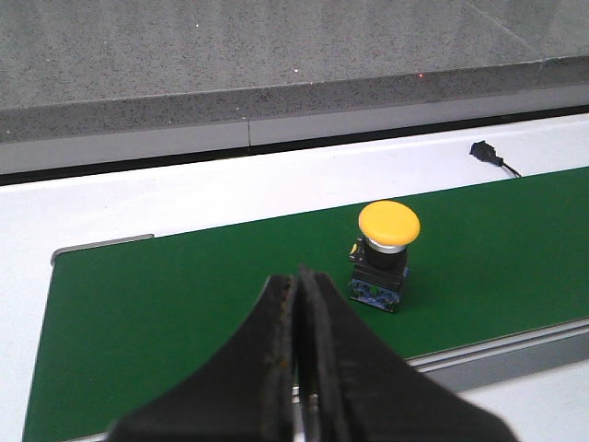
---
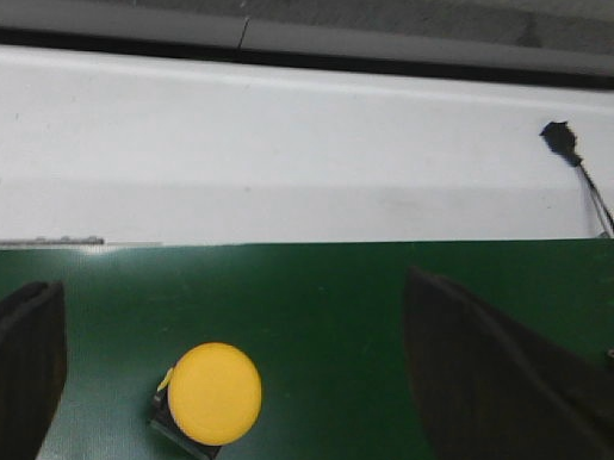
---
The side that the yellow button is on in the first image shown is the right.
